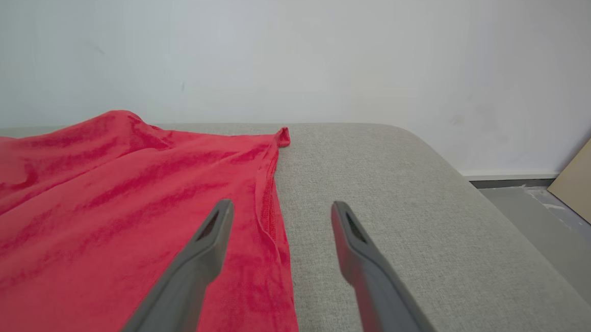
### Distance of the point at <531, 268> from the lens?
The distance from the camera to the point at <531, 268> is 23.7cm.

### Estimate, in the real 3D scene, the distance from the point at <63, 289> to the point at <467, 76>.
In the real scene, the point at <63, 289> and the point at <467, 76> are separated by 81.3cm, point to point.

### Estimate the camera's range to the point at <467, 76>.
Along the camera's viewing axis, the point at <467, 76> is 63.8cm out.

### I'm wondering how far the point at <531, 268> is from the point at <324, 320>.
The segment joining the point at <324, 320> and the point at <531, 268> has a length of 22.2cm.

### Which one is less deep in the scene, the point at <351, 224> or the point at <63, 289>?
The nearer to the camera, of the point at <351, 224> and the point at <63, 289>, is the point at <351, 224>.

